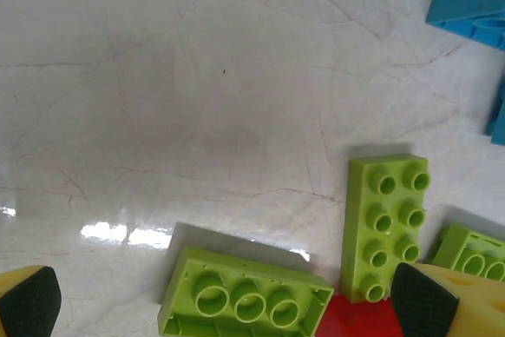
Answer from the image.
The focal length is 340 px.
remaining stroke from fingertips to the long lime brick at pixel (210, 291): 2.4 cm
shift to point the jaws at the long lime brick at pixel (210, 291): 0.5 cm to the left / 3.0 cm down
